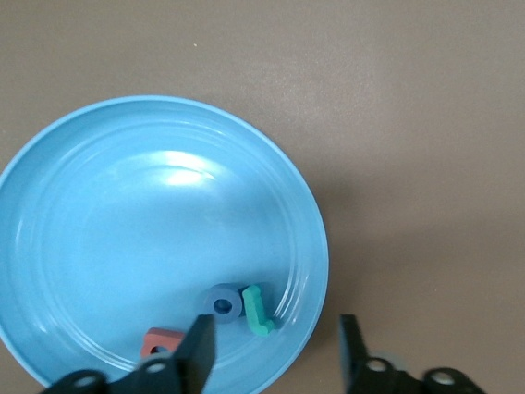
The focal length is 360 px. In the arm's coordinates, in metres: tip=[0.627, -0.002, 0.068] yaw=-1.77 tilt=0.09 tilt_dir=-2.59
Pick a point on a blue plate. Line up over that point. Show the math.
Blue plate: pixel (146, 201)
Spot straight below the gripper: (276, 277)
Gap right in the picture ≈ -0.079 m
Gap up in the picture ≈ 0.052 m
Picture right, in the arm's axes = (cos(yaw), sin(yaw)) = (cos(-1.77), sin(-1.77)) = (-0.198, -0.980)
Picture up, in the arm's axes = (-sin(yaw), cos(yaw)) = (0.980, -0.198)
Move = gap right * picture right + gap up * picture up = -0.079 * (-0.198, -0.980) + 0.052 * (0.980, -0.198) = (0.067, 0.067) m
New position = tip + move = (0.627, -0.002) + (0.067, 0.067) = (0.694, 0.065) m
Length of the move = sqrt(0.067^2 + 0.067^2) = 0.095 m
Lined up to begin with (within 0.02 m)? 0.095 >= 0.02, so no
